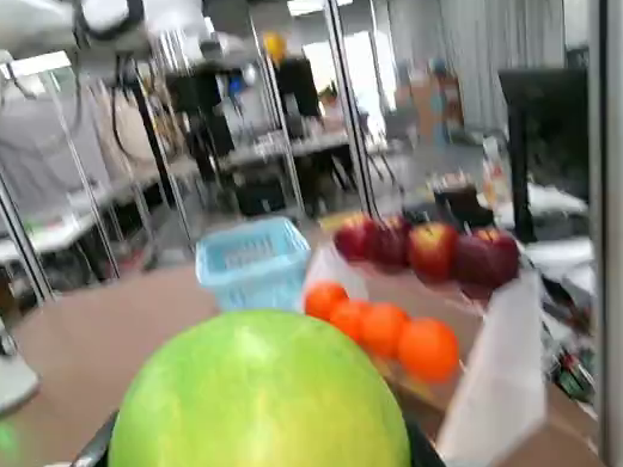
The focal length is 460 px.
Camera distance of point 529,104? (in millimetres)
~1114 millimetres

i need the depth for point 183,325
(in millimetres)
~986 millimetres

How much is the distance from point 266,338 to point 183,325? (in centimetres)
~92.6 centimetres

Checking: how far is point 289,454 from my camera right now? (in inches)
~3.7 inches

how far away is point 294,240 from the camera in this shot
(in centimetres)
~90.4 centimetres

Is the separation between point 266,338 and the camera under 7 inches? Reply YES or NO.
YES

